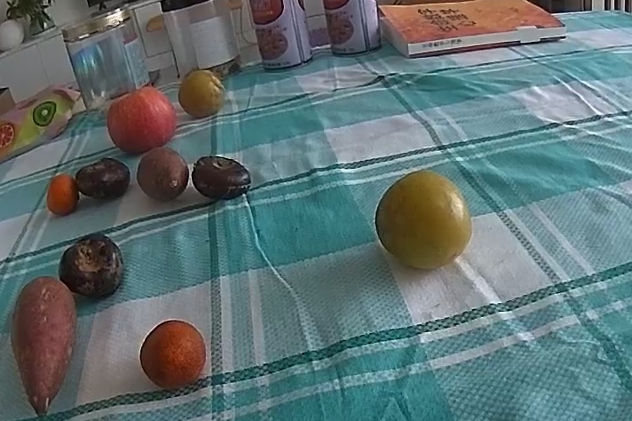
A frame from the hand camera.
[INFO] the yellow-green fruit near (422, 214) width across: 49mm
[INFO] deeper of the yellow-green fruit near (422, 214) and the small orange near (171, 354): the yellow-green fruit
